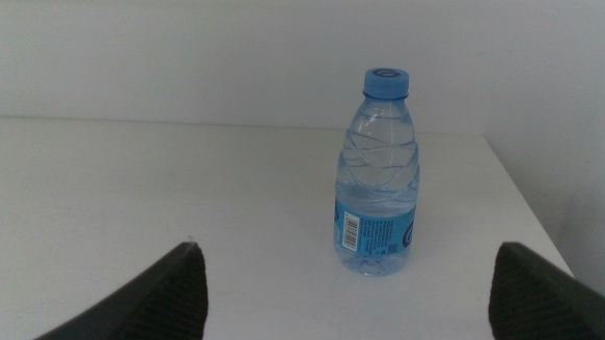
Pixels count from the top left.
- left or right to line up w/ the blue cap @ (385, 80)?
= right
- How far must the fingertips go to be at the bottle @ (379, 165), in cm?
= 23.1
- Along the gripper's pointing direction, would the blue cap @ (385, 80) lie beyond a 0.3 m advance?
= No
